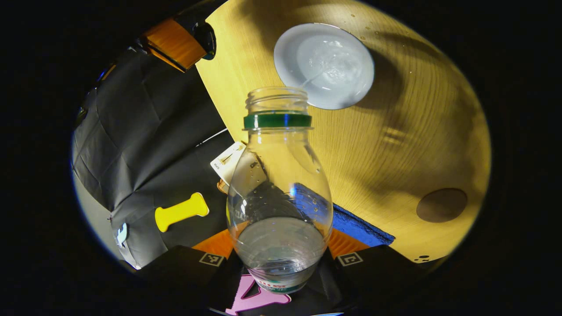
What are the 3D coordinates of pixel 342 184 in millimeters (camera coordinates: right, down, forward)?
(140, 61, 291)

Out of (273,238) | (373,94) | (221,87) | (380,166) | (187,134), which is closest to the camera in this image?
(273,238)

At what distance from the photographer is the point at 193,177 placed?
0.579 meters

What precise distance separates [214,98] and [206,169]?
376 millimetres

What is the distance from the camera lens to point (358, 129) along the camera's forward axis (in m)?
0.165

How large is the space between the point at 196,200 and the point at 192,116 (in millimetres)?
518

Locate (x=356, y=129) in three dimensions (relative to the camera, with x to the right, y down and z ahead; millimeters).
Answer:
(104, -49, 169)

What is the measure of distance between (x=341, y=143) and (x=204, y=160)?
651 millimetres

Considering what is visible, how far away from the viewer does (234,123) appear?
0.468 m

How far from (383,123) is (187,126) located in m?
0.844

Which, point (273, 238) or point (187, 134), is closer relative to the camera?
point (273, 238)

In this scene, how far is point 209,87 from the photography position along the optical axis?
0.367 meters

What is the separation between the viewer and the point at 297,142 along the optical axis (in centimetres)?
7.5

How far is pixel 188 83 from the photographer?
0.519 metres

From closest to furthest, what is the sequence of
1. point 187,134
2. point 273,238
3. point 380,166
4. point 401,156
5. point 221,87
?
point 273,238
point 401,156
point 380,166
point 221,87
point 187,134

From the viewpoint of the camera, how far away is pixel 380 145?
0.505ft

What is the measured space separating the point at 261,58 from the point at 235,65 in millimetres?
83

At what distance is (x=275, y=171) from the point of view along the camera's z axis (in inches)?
2.77

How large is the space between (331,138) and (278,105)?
17.3 centimetres

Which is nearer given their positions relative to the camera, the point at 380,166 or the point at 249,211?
the point at 249,211

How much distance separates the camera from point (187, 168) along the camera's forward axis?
60.7 centimetres

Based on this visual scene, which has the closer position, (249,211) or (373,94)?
(249,211)

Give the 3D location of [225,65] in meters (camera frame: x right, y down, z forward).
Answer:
(-0.117, -0.232, 0.217)
